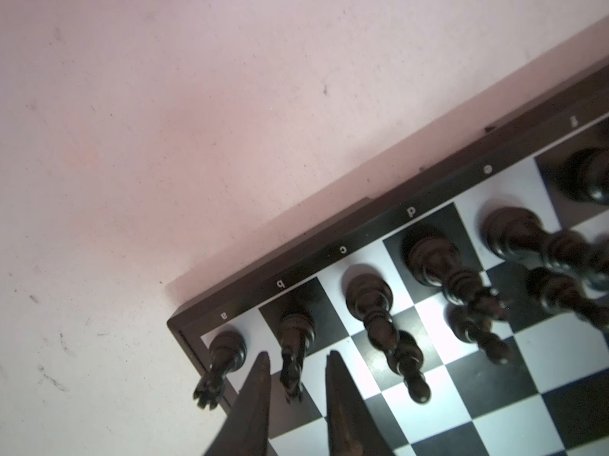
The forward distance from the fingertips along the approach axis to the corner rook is 17 mm.
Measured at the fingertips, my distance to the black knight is 11 mm.
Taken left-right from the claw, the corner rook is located 30 mm to the left.
